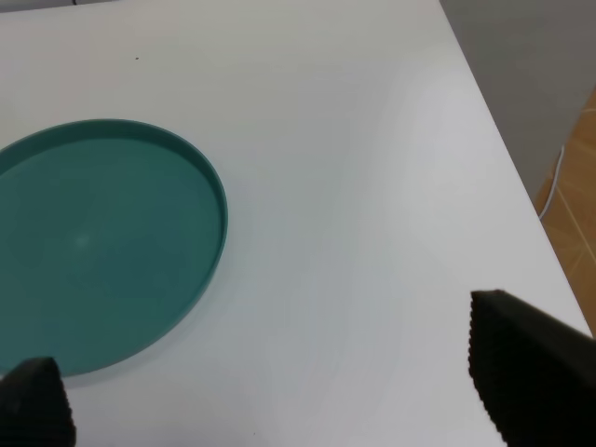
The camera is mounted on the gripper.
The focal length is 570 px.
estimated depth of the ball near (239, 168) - not found
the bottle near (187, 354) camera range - no bottle in this image
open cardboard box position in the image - open cardboard box not found
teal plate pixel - (56, 307)
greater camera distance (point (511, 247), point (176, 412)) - point (511, 247)
